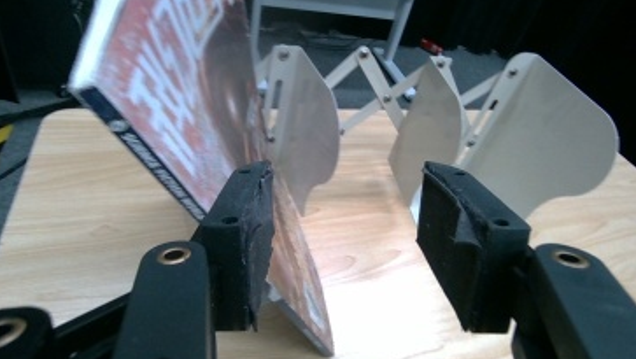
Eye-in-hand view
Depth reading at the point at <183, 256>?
68 millimeters
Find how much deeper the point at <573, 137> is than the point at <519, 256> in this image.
254 millimeters
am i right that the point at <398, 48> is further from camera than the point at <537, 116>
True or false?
True
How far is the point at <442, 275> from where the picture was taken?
92 millimeters
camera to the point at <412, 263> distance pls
373 millimeters
